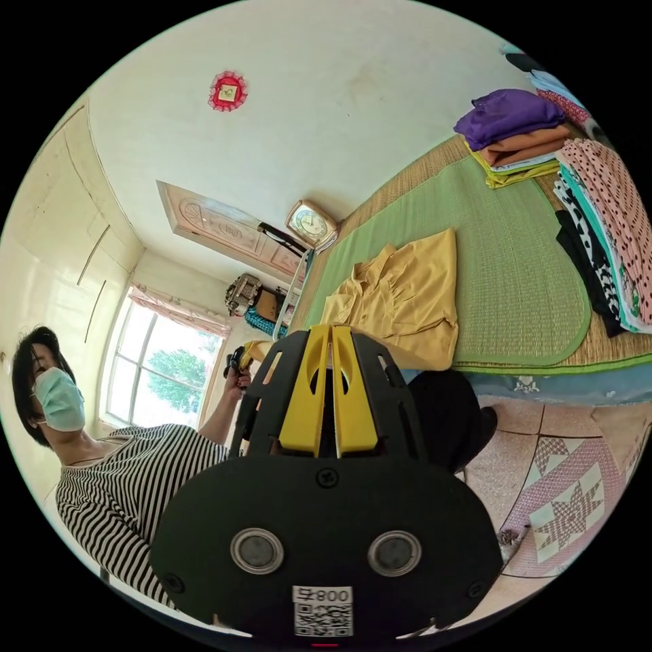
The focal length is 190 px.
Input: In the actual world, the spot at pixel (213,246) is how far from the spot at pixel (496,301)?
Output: Just about 238.4 centimetres.
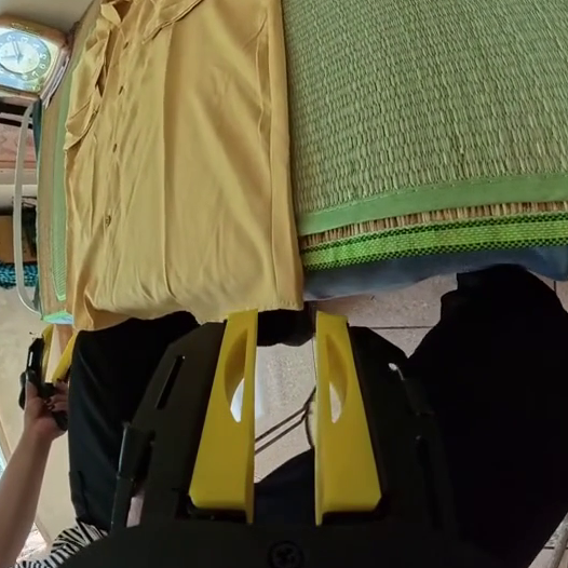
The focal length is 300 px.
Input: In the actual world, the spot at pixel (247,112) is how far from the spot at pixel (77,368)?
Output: Just about 40.8 centimetres.
